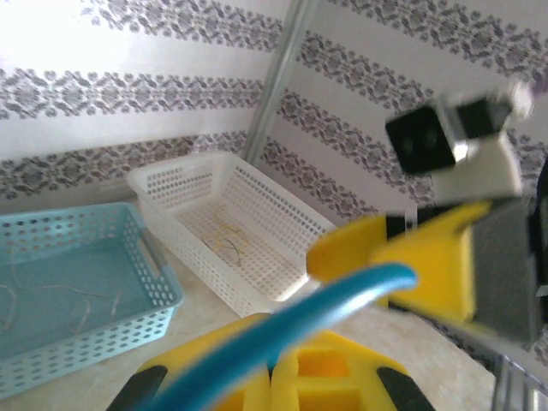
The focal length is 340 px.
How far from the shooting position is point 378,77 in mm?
678

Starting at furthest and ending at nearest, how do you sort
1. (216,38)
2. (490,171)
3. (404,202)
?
1. (404,202)
2. (216,38)
3. (490,171)

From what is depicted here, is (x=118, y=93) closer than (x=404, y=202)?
Yes

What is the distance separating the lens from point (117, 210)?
52.1cm

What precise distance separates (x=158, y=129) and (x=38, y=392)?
1.523ft

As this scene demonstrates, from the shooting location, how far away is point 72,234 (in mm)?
500

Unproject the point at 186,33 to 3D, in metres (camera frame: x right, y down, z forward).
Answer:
(-0.142, -0.302, 0.579)

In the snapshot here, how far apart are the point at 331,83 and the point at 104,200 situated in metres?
0.537

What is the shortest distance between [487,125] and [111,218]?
0.506 m

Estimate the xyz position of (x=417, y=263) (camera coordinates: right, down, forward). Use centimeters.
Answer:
(5.6, 2.1, 12.6)

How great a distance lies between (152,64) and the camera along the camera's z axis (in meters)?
0.567

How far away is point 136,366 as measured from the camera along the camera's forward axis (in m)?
0.419

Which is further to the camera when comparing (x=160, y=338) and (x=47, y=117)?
(x=47, y=117)

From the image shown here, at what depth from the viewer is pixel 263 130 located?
875mm

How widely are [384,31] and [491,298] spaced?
0.662 meters

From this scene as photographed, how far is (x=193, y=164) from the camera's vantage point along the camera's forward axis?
2.184 feet

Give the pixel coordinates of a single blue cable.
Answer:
[291,327]

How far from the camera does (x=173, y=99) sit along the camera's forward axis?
0.644m
